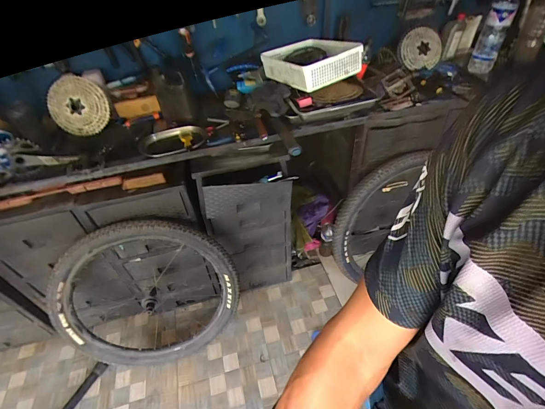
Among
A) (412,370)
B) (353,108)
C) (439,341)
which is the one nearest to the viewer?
(439,341)

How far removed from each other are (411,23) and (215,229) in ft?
3.734

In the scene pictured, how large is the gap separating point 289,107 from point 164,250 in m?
0.735

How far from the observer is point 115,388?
1266 mm

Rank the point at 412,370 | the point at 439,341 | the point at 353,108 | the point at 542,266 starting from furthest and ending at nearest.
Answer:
the point at 353,108 → the point at 412,370 → the point at 439,341 → the point at 542,266

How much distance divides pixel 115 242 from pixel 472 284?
1060mm

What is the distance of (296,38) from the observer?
1.139 metres

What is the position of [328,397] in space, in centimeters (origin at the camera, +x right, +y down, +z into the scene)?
(6.1, 20.9, 32.5)

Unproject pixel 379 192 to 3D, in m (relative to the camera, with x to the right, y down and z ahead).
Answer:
(0.445, -0.050, 1.246)

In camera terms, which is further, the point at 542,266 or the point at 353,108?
the point at 353,108

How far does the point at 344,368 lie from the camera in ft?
1.060

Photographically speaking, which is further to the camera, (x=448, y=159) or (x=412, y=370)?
(x=412, y=370)

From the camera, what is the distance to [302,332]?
1430 millimetres

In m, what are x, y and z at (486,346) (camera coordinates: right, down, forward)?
(0.141, 0.094, 0.199)

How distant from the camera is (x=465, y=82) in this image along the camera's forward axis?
1.168m

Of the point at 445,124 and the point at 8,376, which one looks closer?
the point at 445,124

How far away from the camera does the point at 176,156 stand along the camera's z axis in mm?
949

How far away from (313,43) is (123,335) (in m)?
1.563

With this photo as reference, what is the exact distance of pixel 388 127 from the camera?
3.545 feet

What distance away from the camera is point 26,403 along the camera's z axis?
1213 mm

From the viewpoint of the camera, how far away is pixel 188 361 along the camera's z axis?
1.303 m

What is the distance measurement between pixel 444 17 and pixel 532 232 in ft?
4.697

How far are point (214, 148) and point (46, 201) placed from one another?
593 millimetres
